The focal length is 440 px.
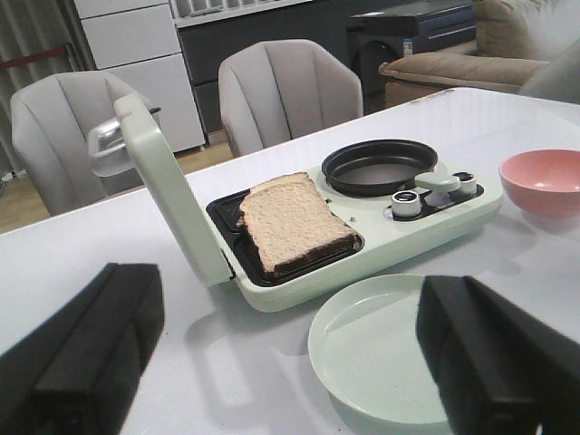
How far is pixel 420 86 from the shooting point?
6.018ft

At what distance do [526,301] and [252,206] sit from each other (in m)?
0.319

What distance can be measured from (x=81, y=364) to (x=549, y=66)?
1.178 metres

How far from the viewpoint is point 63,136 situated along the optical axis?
1.590 meters

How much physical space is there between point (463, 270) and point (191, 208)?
0.327 meters

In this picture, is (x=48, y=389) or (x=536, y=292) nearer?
(x=48, y=389)

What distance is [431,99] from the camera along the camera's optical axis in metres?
1.140

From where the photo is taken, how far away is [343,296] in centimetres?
48.0

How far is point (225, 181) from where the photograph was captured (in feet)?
2.869

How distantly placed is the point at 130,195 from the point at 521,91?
90.6 cm

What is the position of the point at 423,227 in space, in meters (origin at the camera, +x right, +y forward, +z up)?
(0.151, 0.508, -0.034)

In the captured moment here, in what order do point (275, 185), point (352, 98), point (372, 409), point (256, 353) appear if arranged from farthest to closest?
point (352, 98) → point (275, 185) → point (256, 353) → point (372, 409)

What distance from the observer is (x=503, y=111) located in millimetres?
972

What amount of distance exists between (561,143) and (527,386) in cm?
83.5

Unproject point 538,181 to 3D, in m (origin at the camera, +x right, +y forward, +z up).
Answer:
(0.346, 0.626, 0.022)

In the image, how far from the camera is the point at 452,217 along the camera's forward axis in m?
0.518

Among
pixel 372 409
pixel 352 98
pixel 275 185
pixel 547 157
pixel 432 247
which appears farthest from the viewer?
pixel 352 98

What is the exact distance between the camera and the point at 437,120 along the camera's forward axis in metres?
0.990

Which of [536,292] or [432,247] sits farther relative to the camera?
[432,247]

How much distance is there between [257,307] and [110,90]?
143.6 cm

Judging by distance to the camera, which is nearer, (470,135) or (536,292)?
(536,292)

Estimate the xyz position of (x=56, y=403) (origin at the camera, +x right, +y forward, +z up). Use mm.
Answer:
(-36, 68, -31)

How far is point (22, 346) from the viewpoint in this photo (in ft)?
0.251
